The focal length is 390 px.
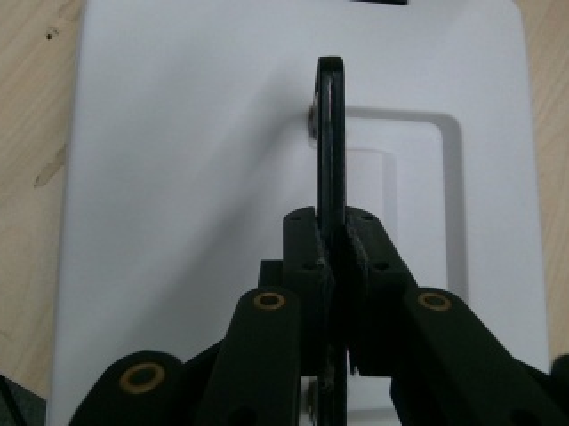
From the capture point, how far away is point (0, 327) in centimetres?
14.6

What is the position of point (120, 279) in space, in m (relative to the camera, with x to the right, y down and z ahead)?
(-0.057, 0.023, 0.135)

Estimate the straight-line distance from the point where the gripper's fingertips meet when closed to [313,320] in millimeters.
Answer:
38

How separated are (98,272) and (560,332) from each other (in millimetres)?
196

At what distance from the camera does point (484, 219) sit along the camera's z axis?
0.148m

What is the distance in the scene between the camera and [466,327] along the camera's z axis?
2.55 inches

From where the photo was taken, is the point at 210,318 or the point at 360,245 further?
the point at 210,318

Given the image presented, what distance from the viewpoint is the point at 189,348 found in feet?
0.396

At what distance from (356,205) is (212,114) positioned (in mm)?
63

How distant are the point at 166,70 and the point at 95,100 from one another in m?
0.028

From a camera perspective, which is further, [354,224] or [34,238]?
[34,238]

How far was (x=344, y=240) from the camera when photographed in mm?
95

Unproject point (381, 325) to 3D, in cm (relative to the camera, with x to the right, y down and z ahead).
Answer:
(2.0, 2.3, 7.8)

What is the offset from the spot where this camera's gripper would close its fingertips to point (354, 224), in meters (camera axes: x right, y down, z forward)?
(0.006, -0.005, -0.013)

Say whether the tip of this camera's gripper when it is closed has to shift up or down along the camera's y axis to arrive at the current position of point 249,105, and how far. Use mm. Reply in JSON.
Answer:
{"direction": "up", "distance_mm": 48}

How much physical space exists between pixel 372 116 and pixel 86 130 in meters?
0.106

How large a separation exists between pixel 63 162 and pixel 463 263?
163mm

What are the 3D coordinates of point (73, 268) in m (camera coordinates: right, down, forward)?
(-0.072, 0.019, 0.133)

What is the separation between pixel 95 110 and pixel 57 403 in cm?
9.7

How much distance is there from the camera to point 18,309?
0.148 metres

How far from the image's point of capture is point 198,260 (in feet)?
0.452

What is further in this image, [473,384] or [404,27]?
[404,27]

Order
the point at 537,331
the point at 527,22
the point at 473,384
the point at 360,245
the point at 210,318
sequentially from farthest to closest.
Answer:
the point at 527,22 → the point at 537,331 → the point at 210,318 → the point at 360,245 → the point at 473,384

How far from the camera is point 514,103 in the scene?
6.09 inches

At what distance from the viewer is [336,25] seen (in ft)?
0.493

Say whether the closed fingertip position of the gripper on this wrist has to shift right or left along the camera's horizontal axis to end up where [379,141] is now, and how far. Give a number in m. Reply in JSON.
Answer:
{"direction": "right", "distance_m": 0.025}

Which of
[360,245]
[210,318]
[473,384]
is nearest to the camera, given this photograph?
[473,384]
